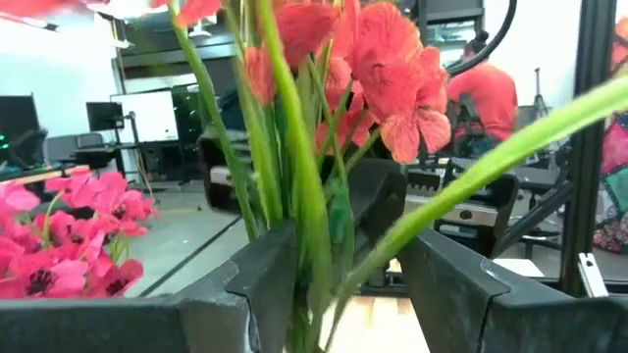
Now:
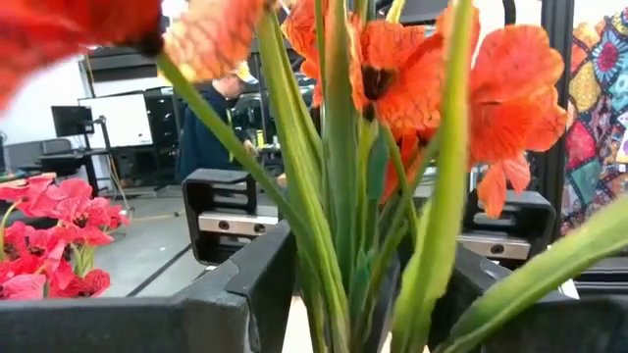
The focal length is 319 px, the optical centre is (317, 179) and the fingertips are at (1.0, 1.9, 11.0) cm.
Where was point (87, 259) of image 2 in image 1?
[121, 249]
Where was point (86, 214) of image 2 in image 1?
[123, 206]
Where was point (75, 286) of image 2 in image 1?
[112, 274]
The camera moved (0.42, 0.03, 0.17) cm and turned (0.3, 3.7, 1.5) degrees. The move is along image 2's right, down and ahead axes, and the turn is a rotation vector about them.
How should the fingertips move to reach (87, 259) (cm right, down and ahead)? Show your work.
Match in image 1: (121, 249)
Lens distortion: small
Corrected for the turn = (121, 249) rotated by (-0.3, -3.7, -1.5) degrees = (93, 259)
Disparity in x = 93 - 87 = 6 px, too small to triangulate
Estimated depth ≈ 18.2 cm
Right of the camera ≈ -13.3 cm
Down from the camera ≈ 4.6 cm
From the fingertips = (right, down, depth) - fingertips = (-13.3, 4.6, 18.2) - (1.0, 1.9, 11.0) = (-14.3, 2.7, 7.2) cm
Between the fingers? no
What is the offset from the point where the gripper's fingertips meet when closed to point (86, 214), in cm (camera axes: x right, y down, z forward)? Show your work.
Match in image 1: (123, 206)
Lens distortion: small
Corrected for the turn = (123, 206) rotated by (-0.3, -3.7, -1.5) degrees = (94, 214)
Disparity in x = 94 - 86 = 8 px, too small to triangulate
Estimated depth ≈ 18.5 cm
Right of the camera = (x - centre x) × depth / focal length = (86 - 317) × 18.5 / 319 = -13.4 cm
Down from the camera = (y - centre y) × depth / focal length = (214 - 179) × 18.5 / 319 = 2.0 cm
From the fingertips = (right, down, depth) - fingertips = (-13.4, 2.0, 18.5) - (1.0, 1.9, 11.0) = (-14.4, 0.1, 7.5) cm
Between the fingers? no
